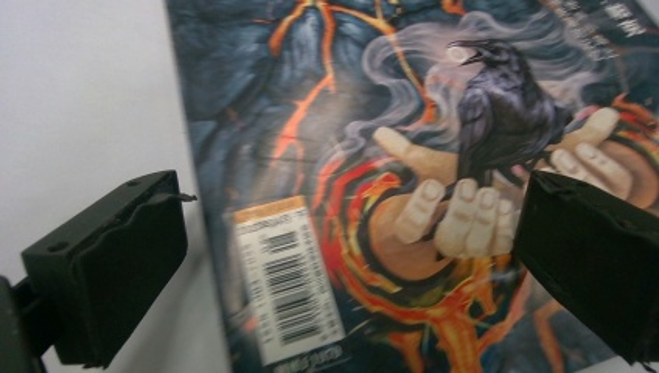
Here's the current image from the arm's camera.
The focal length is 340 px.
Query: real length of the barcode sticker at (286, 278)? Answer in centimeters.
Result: 3.9 cm
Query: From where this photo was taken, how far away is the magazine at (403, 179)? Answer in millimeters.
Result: 100 mm
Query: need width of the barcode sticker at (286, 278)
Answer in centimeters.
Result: 2.0 cm
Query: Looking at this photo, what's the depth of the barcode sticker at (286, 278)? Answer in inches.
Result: 3.5 in
